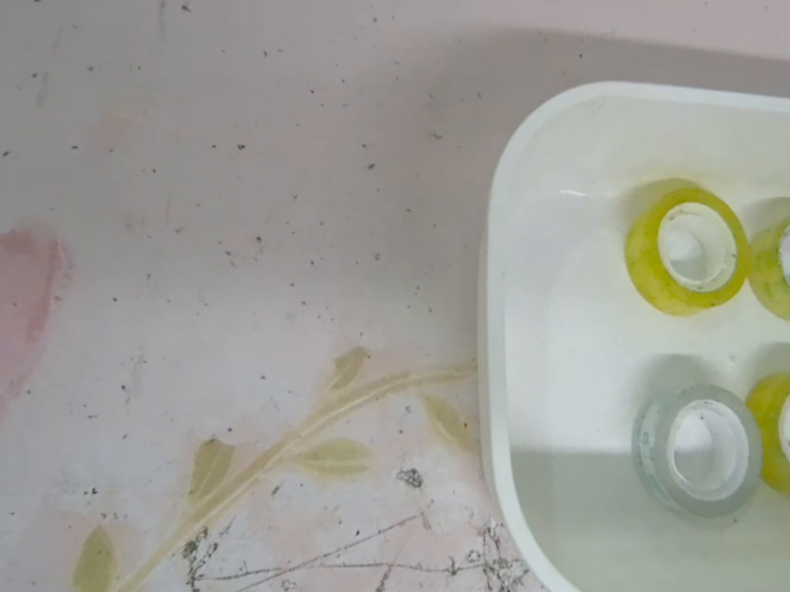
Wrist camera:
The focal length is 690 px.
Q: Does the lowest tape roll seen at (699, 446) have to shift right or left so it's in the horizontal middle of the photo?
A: left
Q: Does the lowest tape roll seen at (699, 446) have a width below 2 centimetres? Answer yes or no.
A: No.
